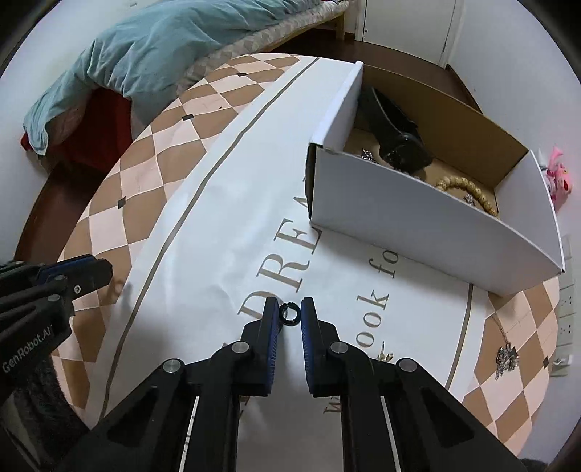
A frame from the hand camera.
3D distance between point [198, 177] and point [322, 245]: 12 cm.
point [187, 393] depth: 6 cm.
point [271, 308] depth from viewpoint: 11 cm.
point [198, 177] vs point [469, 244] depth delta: 8 cm.
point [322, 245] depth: 14 cm.
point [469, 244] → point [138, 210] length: 24 cm.
